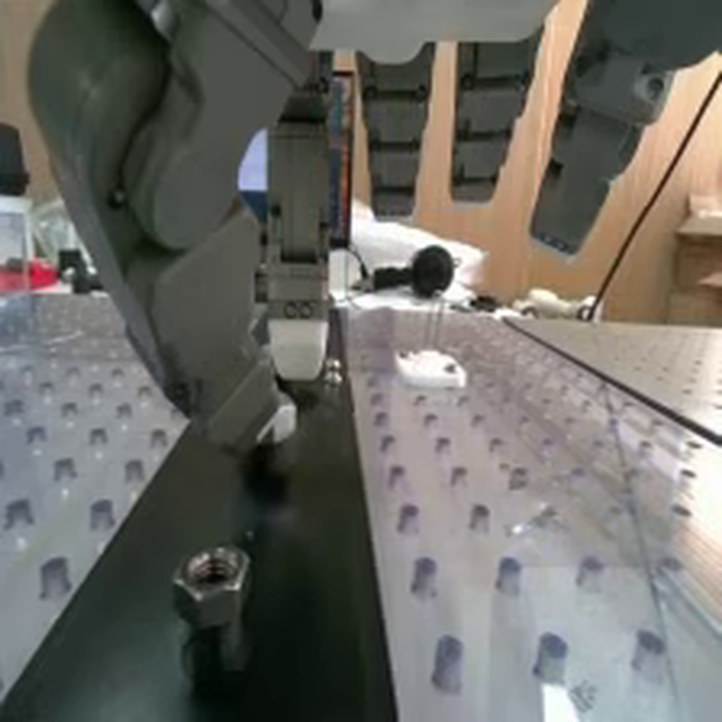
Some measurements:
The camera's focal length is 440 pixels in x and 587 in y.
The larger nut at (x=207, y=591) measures 1.3 centimetres across.
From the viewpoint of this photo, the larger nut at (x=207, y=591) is 7.9 centimetres away.
